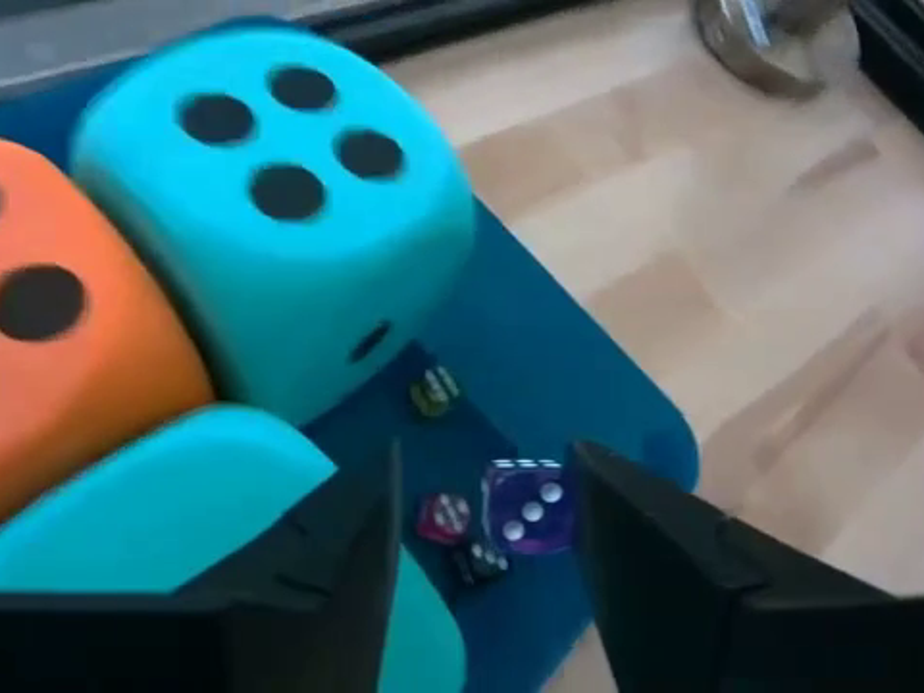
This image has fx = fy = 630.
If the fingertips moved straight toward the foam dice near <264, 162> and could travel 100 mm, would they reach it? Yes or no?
yes
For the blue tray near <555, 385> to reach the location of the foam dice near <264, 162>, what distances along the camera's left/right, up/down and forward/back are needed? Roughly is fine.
left by 75 mm / up by 53 mm / back by 50 mm
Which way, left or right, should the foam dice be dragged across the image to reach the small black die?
right
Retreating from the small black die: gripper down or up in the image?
up
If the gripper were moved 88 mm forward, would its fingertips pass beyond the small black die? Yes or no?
yes
